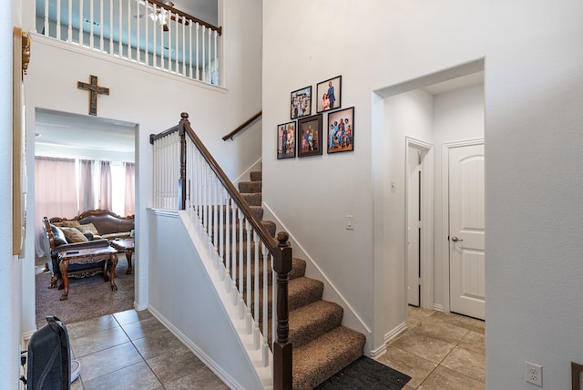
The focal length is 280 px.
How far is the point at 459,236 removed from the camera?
346cm

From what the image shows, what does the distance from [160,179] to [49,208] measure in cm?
563

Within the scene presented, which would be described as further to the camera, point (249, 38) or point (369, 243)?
point (249, 38)

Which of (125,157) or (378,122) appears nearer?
(378,122)

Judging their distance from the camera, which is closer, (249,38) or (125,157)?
(249,38)

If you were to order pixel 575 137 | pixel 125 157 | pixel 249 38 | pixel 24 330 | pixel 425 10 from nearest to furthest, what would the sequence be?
pixel 575 137 < pixel 425 10 < pixel 24 330 < pixel 249 38 < pixel 125 157

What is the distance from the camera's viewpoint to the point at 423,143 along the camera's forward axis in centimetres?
344

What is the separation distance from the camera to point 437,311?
11.7ft

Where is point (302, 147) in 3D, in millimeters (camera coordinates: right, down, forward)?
(123, -518, 3035)

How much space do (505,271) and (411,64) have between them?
5.33 ft

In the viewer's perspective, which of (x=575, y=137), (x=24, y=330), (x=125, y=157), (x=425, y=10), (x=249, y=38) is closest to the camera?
(x=575, y=137)

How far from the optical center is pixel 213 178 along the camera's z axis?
8.16ft

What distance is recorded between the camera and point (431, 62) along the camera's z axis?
209cm

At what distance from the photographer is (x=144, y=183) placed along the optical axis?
3.52 metres

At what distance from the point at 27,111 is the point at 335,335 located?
141 inches

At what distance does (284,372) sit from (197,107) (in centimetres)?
346

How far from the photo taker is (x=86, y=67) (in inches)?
121

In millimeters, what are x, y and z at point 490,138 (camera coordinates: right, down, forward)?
(1301, -372, 1832)

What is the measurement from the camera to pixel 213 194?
248 cm

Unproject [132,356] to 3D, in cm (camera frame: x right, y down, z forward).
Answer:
(-140, 143, 248)

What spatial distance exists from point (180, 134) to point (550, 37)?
2953 mm

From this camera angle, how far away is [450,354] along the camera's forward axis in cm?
252

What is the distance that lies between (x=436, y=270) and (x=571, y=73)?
266 cm
